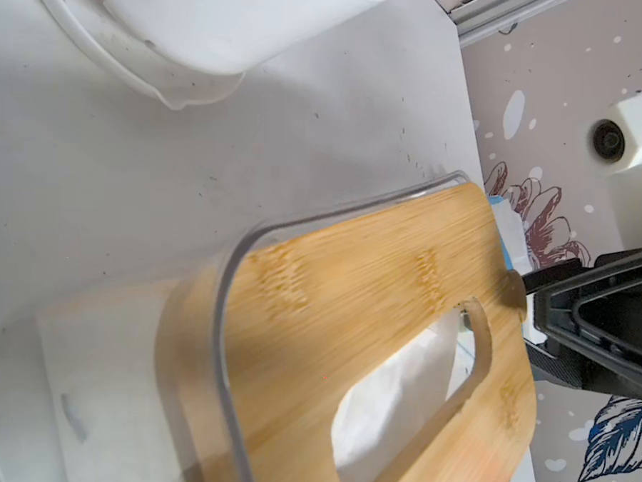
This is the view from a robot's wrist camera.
the surface at <476, 27> range from camera: 74 centimeters
the surface at <404, 338> / the surface at <448, 143> distance: 46 centimeters
depth of the surface at <435, 235>: 17 centimeters
